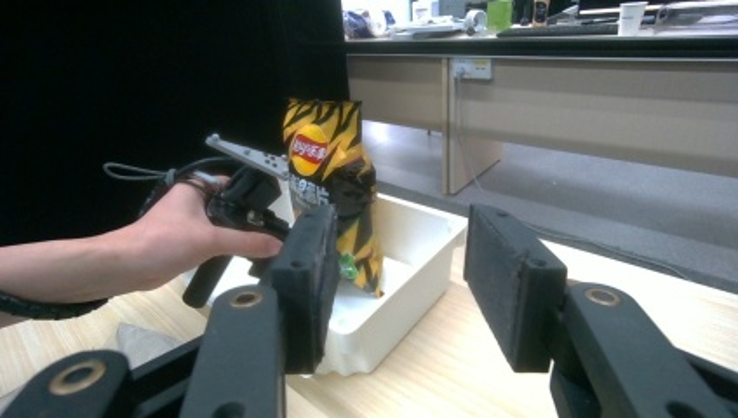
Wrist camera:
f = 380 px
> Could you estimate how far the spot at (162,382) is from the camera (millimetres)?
60
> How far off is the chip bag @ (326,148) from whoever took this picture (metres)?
0.40
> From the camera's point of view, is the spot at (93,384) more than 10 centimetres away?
No
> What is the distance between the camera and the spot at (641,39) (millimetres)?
865
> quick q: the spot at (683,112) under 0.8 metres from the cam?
No
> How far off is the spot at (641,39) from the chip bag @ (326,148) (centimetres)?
88
